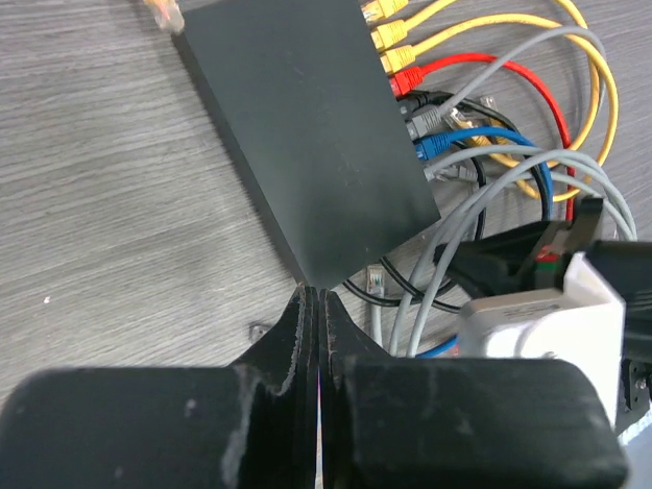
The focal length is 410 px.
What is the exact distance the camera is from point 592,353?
0.481 ft

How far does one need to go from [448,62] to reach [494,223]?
135 millimetres

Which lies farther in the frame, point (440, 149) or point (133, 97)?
point (440, 149)

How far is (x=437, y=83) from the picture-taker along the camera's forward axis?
293 millimetres

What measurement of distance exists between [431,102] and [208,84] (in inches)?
5.69

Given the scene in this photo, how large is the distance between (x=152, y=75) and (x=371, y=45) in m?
0.122

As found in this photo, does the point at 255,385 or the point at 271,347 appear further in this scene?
the point at 271,347

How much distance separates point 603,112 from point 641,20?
99mm

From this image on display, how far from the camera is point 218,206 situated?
0.236 m

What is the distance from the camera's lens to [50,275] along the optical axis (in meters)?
0.203

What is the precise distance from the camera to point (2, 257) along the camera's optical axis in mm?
193

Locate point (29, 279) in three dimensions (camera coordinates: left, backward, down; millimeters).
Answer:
(146, -199, 17)

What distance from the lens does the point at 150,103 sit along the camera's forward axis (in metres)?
0.213

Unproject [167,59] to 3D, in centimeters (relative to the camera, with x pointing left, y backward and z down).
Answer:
(8.3, -21.4, -9.7)

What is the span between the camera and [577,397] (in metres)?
0.033

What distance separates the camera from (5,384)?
20.0 cm

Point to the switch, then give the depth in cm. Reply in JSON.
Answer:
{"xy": [303, 130], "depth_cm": 22.4}

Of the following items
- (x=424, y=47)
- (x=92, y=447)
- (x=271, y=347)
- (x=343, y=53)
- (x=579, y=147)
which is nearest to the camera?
(x=92, y=447)
